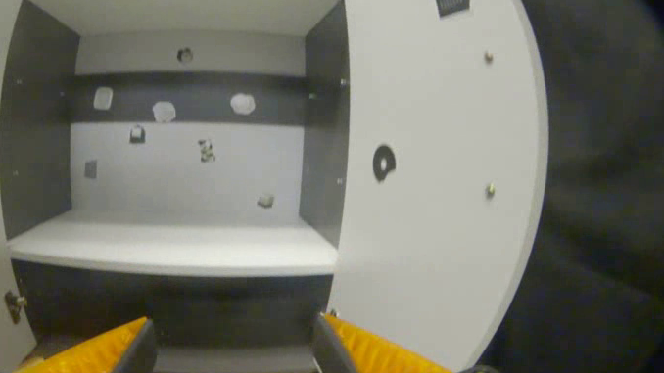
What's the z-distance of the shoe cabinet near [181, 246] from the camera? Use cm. The shoe cabinet near [181, 246] sits about 41.3 cm away.
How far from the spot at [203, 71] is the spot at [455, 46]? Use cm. I'd say 51.6 cm.
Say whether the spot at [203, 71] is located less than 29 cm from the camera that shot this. no
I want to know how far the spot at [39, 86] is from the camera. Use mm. It's about 322 mm away.
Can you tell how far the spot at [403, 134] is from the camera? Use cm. Its depth is about 28.9 cm.
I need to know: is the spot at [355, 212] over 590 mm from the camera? no
